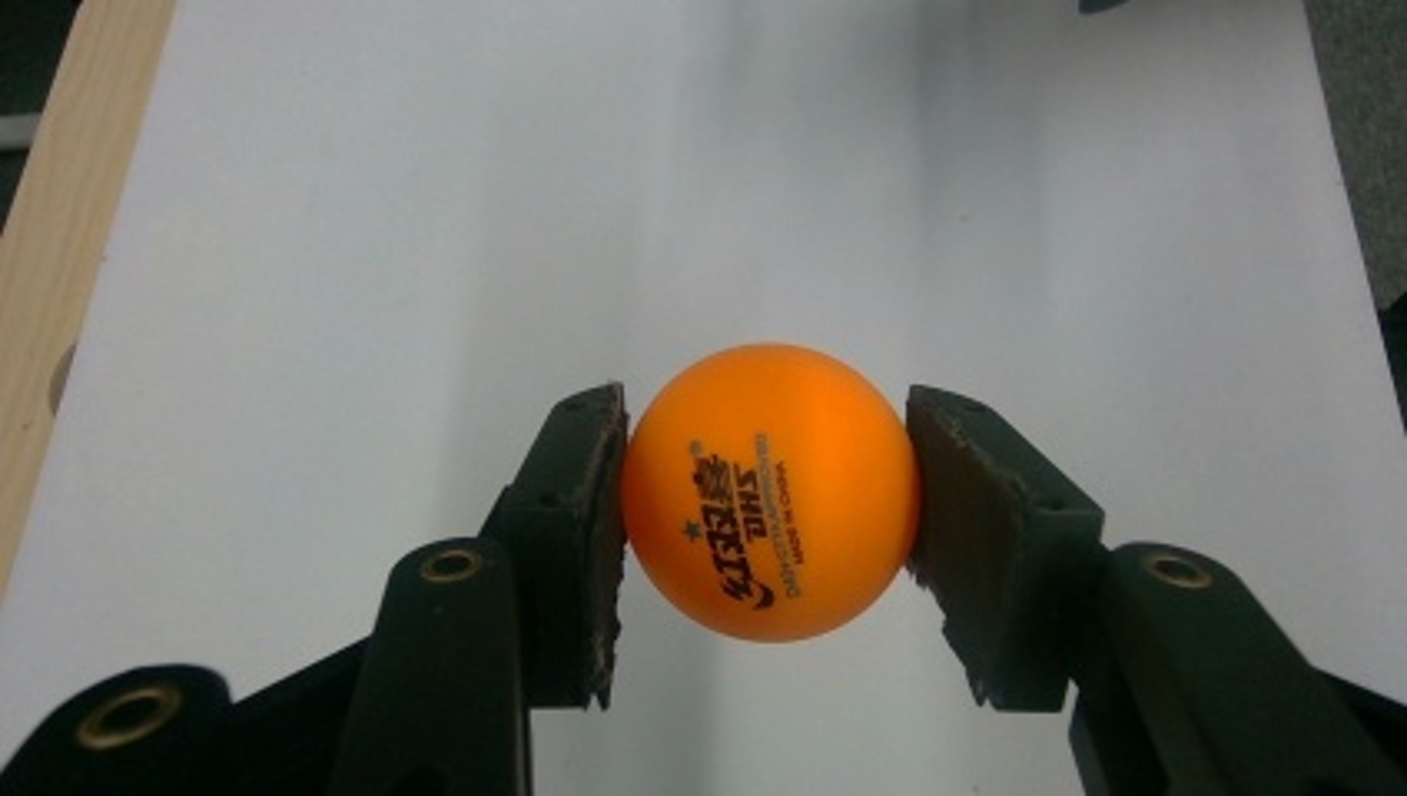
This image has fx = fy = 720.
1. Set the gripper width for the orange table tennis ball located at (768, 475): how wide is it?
3.4 cm.
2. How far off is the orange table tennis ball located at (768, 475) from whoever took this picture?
7.4 cm.
